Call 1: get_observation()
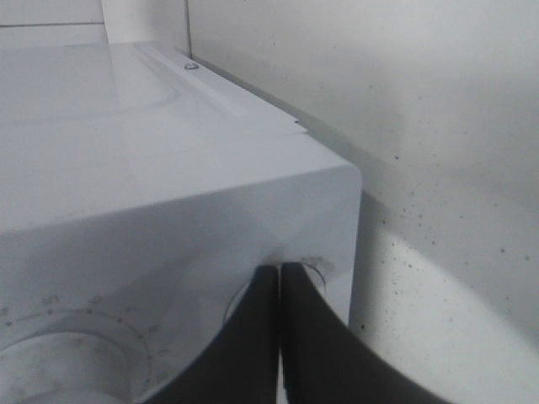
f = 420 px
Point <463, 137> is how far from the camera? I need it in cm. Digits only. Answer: 10
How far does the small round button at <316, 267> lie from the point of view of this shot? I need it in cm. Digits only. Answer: 13
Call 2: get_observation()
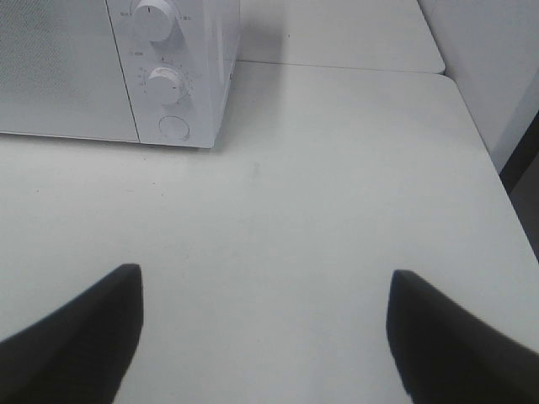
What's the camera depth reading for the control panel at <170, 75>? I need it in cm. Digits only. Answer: 43
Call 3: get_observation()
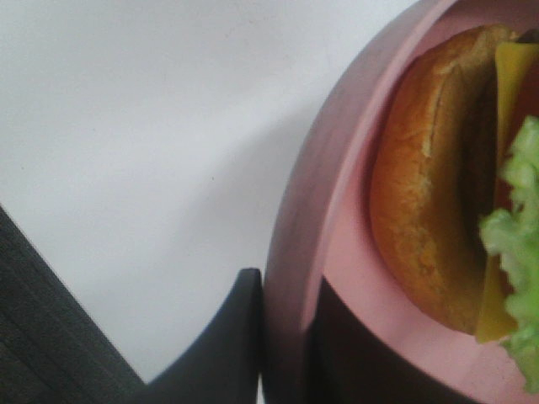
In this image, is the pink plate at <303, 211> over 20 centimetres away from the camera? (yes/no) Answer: No
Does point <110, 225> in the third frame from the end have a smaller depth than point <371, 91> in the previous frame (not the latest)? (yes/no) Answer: Yes
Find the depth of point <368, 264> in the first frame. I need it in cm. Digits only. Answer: 15
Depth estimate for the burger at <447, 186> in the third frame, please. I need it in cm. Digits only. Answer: 12
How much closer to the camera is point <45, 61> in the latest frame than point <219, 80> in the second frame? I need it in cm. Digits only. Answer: 29
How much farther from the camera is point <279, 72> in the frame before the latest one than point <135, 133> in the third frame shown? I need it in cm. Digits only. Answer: 42
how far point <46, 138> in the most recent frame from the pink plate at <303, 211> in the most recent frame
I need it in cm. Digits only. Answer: 18
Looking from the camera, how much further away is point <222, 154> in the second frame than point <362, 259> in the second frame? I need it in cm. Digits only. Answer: 11
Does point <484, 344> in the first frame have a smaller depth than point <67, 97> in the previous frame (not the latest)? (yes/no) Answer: Yes
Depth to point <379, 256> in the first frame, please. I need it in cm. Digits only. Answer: 15
